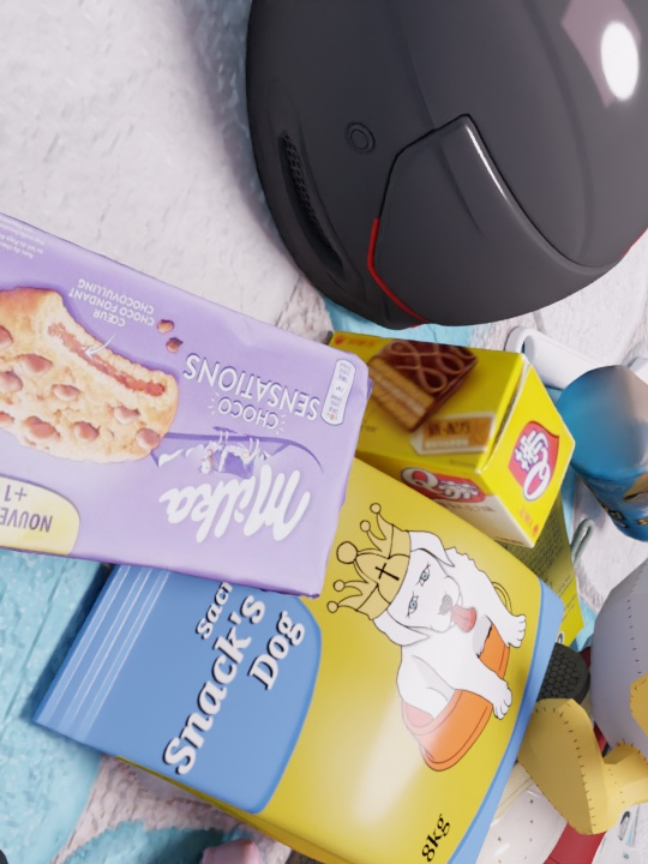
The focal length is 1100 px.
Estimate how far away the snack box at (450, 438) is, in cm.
52.4
